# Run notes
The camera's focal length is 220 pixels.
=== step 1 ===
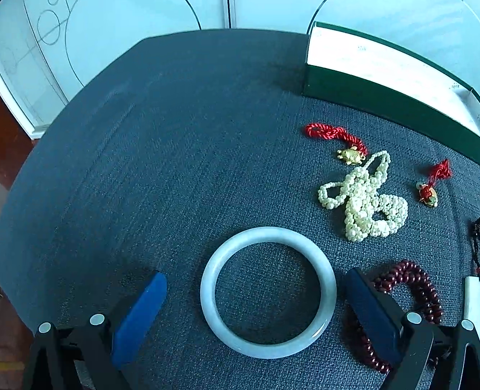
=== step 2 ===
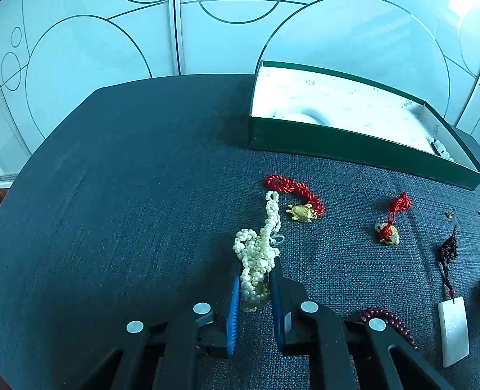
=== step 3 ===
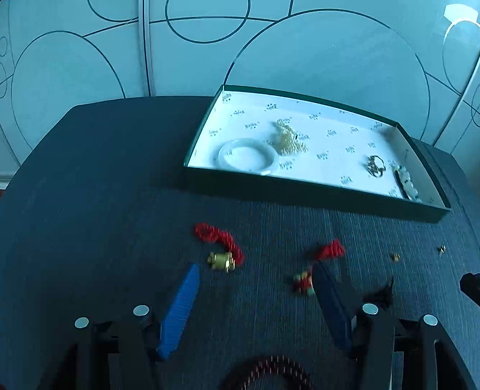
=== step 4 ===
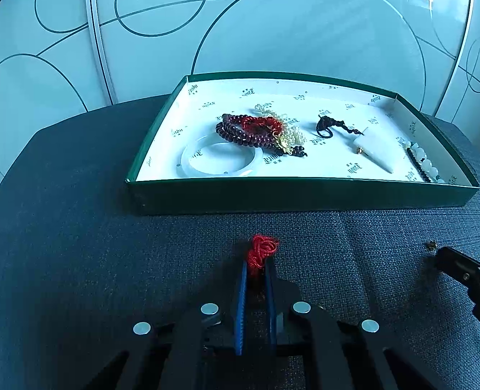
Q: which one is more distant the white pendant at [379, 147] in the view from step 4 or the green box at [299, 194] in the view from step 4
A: white pendant
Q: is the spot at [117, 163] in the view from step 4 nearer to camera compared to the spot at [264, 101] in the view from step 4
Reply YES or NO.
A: YES.
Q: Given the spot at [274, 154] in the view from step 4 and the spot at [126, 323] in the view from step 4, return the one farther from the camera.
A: spot at [274, 154] in the view from step 4
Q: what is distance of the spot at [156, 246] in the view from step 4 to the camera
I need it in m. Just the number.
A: 0.140
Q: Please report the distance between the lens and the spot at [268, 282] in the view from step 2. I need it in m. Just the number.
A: 0.099
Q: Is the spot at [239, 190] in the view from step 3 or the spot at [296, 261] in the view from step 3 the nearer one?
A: spot at [296, 261] in the view from step 3
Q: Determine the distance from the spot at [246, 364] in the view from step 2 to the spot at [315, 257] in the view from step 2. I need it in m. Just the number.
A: 0.080
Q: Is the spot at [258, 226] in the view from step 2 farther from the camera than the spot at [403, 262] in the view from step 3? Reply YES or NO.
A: NO.
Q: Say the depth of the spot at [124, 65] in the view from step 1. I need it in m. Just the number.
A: 0.293
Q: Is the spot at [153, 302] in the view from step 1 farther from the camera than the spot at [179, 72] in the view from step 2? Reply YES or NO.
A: NO.
